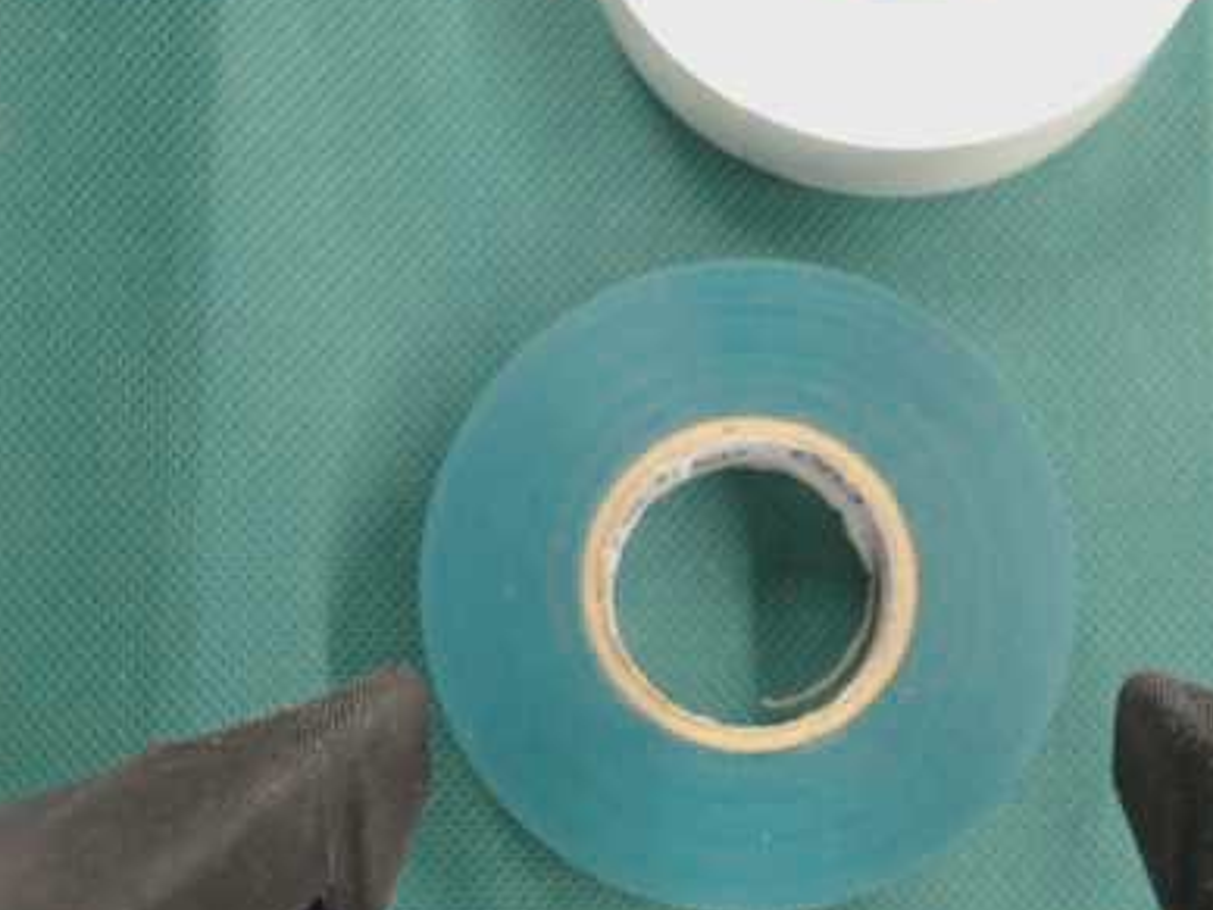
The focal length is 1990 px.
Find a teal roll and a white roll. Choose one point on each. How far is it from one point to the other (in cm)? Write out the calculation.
Teal roll: pixel (748, 573), depth ≈ 23.5 cm
White roll: pixel (905, 32), depth ≈ 22.2 cm
Offset across the image ≈ 6.2 cm
Depth offset = 23.5 − 22.2 = 1.3 cm
Total distance = √(offset across the image² + depth offset²) = √(6.2² + 1.3²) = 6.3 cm
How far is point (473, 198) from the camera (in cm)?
23.7
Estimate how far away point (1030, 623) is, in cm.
21.8
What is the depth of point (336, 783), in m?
0.142
